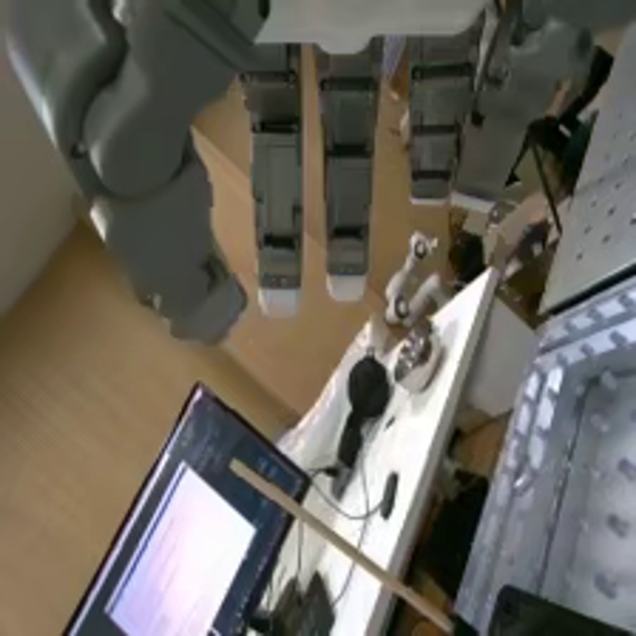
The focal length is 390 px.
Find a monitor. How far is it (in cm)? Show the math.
Position in the image: (185, 532)
Endpoints: (129, 508), (267, 581)
Size in pixels = sqrt((267 - 129)^2 + (581 - 508)^2) = 156 px
Physical size: about 33.2 cm
Distance from the camera = focal length * physical size / size in pixels = 390 * 33.2 / 156 = 83.0 cm
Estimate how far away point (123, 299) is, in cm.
252.1
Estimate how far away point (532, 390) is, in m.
0.32
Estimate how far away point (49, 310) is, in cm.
244.2
